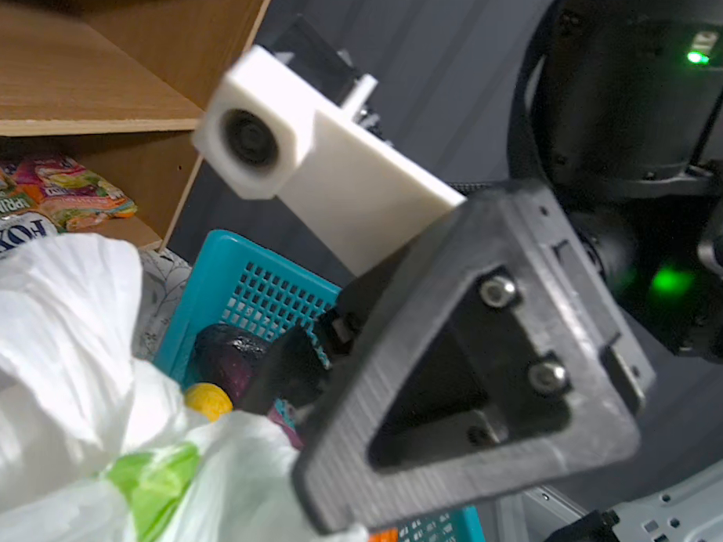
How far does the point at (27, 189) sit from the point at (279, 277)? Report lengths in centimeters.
about 26.7 centimeters
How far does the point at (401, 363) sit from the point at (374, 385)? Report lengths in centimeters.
about 0.8 centimeters
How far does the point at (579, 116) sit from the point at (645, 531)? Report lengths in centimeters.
about 32.5 centimeters
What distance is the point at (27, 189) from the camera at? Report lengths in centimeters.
about 49.2 centimeters
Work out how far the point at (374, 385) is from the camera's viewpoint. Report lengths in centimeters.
about 10.4 centimeters
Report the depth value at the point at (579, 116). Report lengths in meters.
about 0.199 meters
